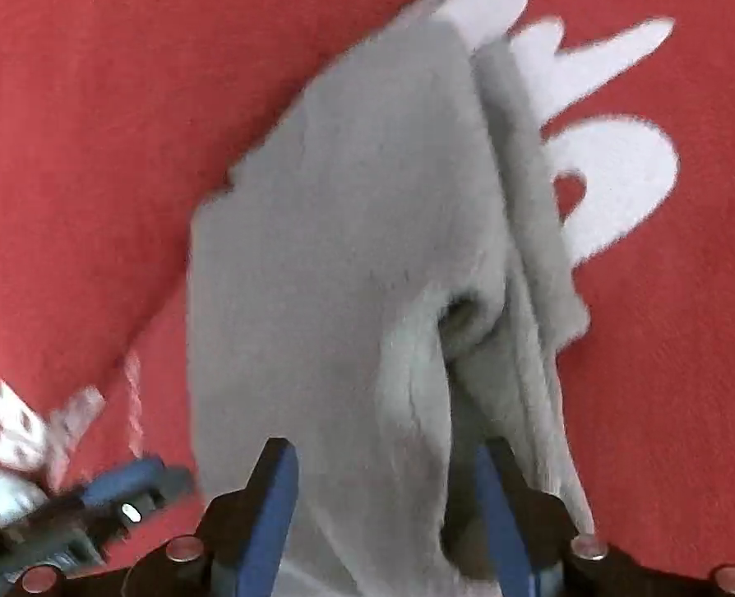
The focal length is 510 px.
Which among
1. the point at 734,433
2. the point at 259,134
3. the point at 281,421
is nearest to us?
the point at 734,433

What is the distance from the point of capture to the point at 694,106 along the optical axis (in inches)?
6.39

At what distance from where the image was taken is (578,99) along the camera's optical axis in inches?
8.00

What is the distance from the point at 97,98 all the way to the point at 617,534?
403 millimetres

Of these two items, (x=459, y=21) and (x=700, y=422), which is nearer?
(x=700, y=422)

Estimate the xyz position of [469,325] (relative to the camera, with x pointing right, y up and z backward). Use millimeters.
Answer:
(36, -9, -178)

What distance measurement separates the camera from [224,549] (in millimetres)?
78

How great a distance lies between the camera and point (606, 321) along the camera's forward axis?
177 millimetres

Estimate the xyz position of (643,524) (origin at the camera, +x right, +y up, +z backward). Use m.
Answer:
(0.099, -0.081, -0.149)

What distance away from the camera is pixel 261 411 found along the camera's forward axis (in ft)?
0.83

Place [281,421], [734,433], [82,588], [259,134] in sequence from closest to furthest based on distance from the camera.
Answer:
[82,588] < [734,433] < [281,421] < [259,134]

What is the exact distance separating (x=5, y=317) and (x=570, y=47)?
58.0 cm

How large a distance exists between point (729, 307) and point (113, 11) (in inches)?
14.57

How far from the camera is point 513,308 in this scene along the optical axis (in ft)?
0.57

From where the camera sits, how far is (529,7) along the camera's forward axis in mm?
234

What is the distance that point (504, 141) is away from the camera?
0.22 meters

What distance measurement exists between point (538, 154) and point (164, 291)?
0.43 meters

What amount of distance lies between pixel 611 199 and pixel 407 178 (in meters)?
0.09

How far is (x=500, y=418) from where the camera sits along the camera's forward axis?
171mm

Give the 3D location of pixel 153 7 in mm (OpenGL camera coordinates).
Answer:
(-140, 189, -268)

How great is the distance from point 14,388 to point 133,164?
42.4 centimetres

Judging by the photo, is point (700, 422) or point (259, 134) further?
point (259, 134)

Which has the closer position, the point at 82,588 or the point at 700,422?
the point at 82,588
